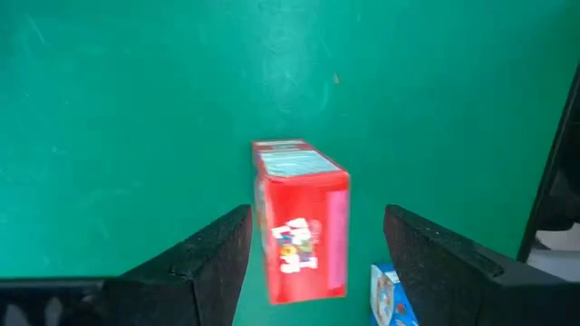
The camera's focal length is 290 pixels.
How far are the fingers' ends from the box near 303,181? 0.032 metres
